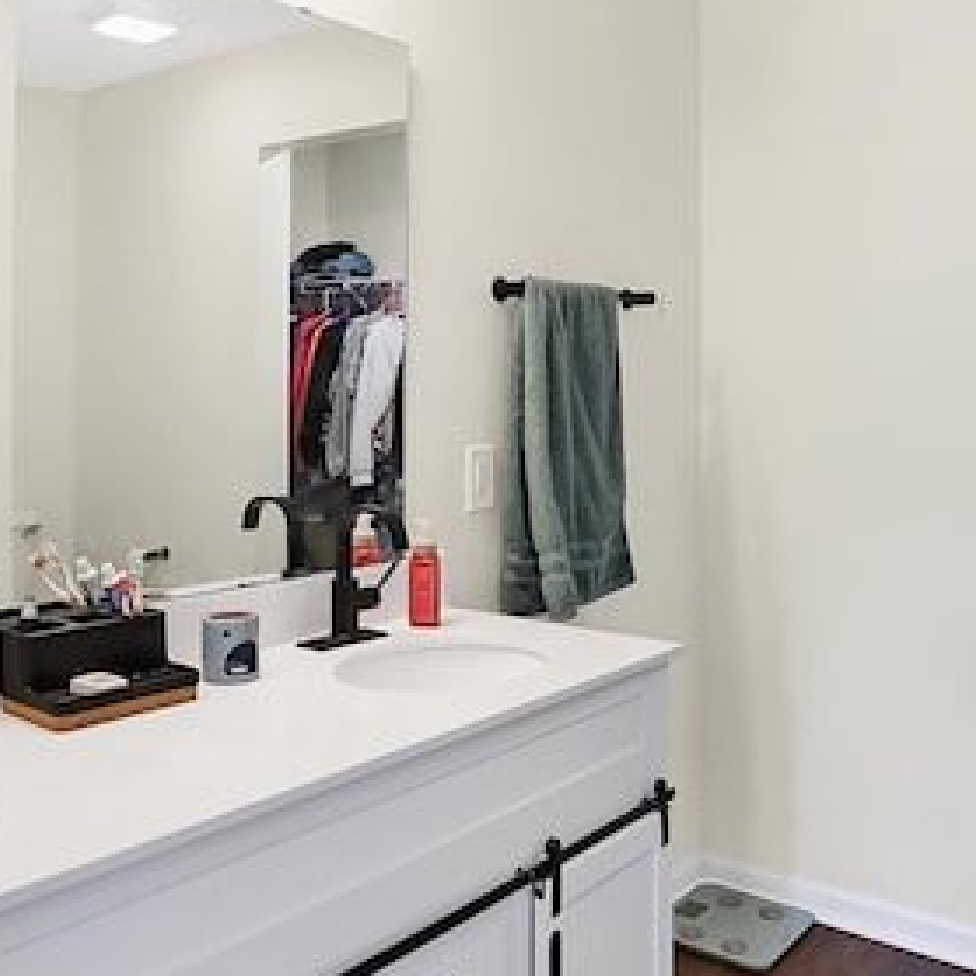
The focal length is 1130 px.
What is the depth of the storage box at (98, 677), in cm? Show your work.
Endpoints: (0, 679), (199, 670)
True span ≈ 25.1 cm
Span in the image = √((199 − 0)² + (679 − 670)²) = 199 px
Depth = focal length × true span / span in the image = 1130 × 25.1 / 199 = 142.5 cm
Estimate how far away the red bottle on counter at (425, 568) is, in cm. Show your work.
Endpoints: (425, 521), (425, 628)
True span ≈ 18.4 cm
Span in the image = 628 − 521 = 107 px
Depth = focal length × true span / span in the image = 1130 × 18.4 / 107 = 194.3 cm
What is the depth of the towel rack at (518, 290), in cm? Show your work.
Endpoints: (489, 289), (657, 299)
True span ≈ 33.3 cm
Span in the image = √((657 − 489)² + (299 − 289)²) = 168 px
Depth = focal length × true span / span in the image = 1130 × 33.3 / 168 = 224.0 cm
